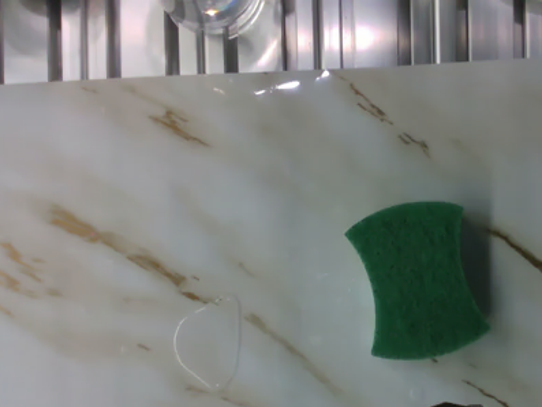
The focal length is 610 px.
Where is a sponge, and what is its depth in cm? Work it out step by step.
Location: (404, 239)
Edge pixels: (400, 204), (433, 355)
Span in the image = √((433 - 400)² + (355 - 204)²) = 155 px
Actual span ≈ 9.9 cm
Distance = focal length · actual span / span in the image = 610 · 9.9 / 155 = 39.0 cm
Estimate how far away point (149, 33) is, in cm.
42.4
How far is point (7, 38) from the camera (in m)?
0.42
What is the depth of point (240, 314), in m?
0.42
